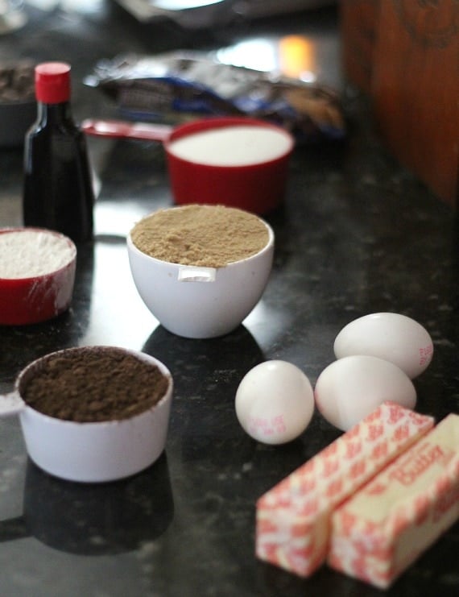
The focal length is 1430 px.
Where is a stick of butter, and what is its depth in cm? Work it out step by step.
Location: (329, 487)
Endpoints: (260, 557), (407, 409)
Size in the image = sqrt((407 - 260)**2 + (557 - 409)**2) = 209 px
Actual size ~ 10.2 cm
Distance from the camera = focal length * actual size / size in the image = 1430 * 10.2 / 209 = 69.8 cm
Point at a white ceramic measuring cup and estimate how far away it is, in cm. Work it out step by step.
Location: (201, 290)
Endpoints: (138, 293), (264, 288)
Size in the image = sqrt((264 - 138)**2 + (293 - 288)**2) = 126 px
Actual size ~ 7.5 cm
Distance from the camera = focal length * actual size / size in the image = 1430 * 7.5 / 126 = 85.1 cm
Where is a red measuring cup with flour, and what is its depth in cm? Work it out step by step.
Location: (217, 159)
Endpoints: (81, 125), (286, 175)
Size in the image = sqrt((286 - 81)**2 + (175 - 125)**2) = 211 px
Actual size ~ 15.6 cm
Distance from the camera = focal length * actual size / size in the image = 1430 * 15.6 / 211 = 105.7 cm
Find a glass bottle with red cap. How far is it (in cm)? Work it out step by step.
Location: (56, 160)
Endpoints: (48, 62), (63, 233)
Size in the image = sqrt((63 - 48)**2 + (233 - 62)**2) = 172 px
Actual size ~ 11.8 cm
Distance from the camera = focal length * actual size / size in the image = 1430 * 11.8 / 172 = 98.1 cm
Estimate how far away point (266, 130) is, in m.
1.092
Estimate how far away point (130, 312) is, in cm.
92.3
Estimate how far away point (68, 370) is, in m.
0.772
